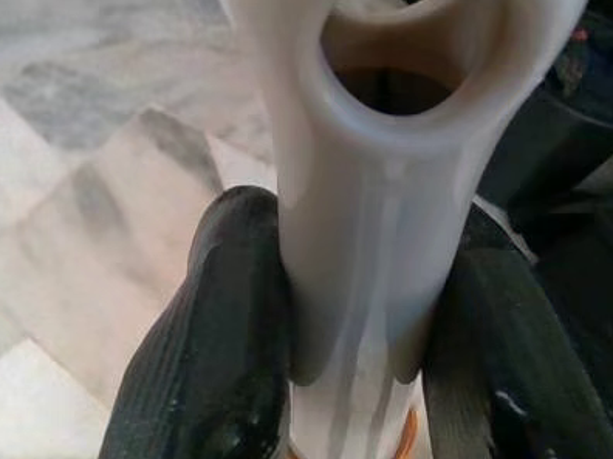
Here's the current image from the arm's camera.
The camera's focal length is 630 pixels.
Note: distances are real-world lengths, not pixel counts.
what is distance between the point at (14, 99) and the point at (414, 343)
106.7 cm
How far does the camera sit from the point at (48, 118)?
100.0 cm
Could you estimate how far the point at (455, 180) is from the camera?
6.3 cm
